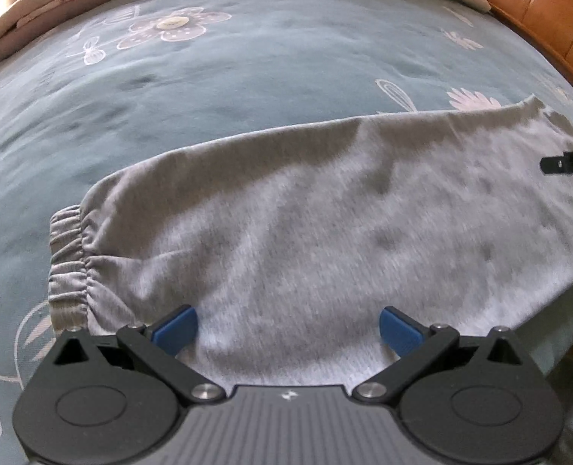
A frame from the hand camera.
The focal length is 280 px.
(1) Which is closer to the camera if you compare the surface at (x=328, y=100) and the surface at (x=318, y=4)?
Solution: The surface at (x=328, y=100) is closer to the camera.
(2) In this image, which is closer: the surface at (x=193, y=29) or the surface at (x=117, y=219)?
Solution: The surface at (x=117, y=219) is closest.
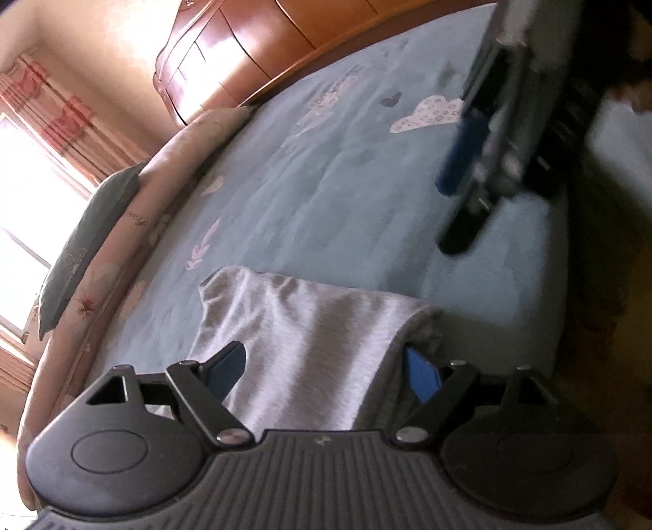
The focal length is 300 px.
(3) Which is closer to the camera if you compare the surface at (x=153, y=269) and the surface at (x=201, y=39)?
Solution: The surface at (x=153, y=269) is closer to the camera.
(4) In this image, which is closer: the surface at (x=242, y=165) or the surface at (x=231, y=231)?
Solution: The surface at (x=231, y=231) is closest.
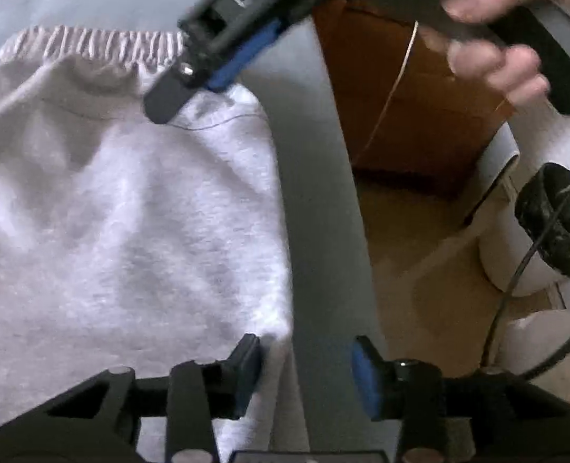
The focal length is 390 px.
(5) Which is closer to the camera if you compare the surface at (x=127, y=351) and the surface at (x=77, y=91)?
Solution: The surface at (x=127, y=351) is closer to the camera.
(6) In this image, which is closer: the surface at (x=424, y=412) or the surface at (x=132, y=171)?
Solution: The surface at (x=424, y=412) is closest.
